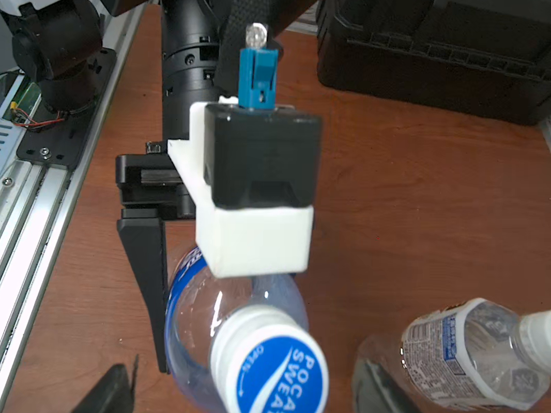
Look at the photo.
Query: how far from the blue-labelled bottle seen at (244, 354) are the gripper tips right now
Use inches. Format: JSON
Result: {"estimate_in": 0.3}
